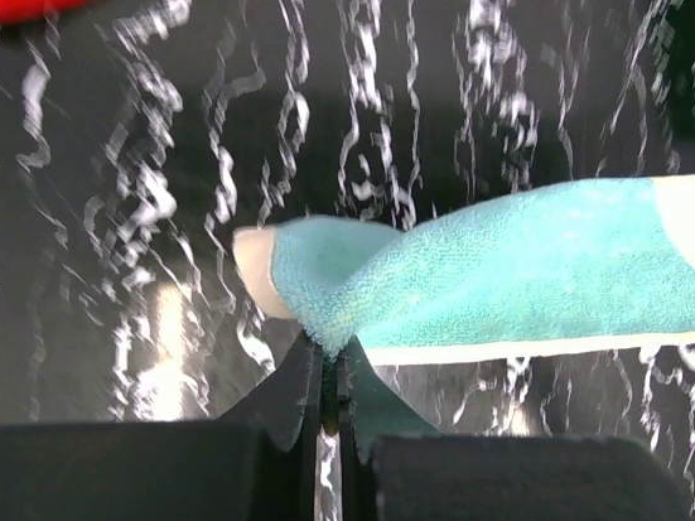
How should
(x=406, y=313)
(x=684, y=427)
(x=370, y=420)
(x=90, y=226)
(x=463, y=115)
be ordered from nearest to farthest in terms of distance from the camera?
(x=370, y=420)
(x=406, y=313)
(x=90, y=226)
(x=463, y=115)
(x=684, y=427)

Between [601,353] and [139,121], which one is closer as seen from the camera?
[139,121]

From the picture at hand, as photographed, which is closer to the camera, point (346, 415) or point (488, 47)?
point (346, 415)

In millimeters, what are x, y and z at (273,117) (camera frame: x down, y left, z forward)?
(-112, 59, 389)

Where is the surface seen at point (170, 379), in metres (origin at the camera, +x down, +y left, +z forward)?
(0.092, 0.136, 0.374)

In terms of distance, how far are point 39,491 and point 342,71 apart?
0.404 metres

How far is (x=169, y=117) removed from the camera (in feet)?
1.235

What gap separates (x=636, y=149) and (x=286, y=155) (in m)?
0.308

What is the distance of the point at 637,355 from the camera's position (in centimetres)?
43.5

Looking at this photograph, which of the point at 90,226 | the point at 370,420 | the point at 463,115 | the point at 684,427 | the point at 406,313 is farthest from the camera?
the point at 684,427

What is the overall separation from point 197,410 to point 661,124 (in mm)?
468

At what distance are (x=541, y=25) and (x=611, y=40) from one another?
0.216 feet

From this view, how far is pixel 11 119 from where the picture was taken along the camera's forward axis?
35.9 centimetres

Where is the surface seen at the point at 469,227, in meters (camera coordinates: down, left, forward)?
(-0.011, -0.041, 0.166)

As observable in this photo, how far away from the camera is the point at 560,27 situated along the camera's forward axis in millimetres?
429

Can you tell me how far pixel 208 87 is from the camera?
38.1 centimetres

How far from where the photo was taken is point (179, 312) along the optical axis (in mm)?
375

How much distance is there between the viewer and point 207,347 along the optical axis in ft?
1.241

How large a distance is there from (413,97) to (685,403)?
36.7cm

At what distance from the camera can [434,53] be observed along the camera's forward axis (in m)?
0.411

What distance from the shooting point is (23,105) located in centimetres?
36.0

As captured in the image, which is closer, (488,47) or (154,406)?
(154,406)

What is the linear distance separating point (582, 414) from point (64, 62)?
0.508m
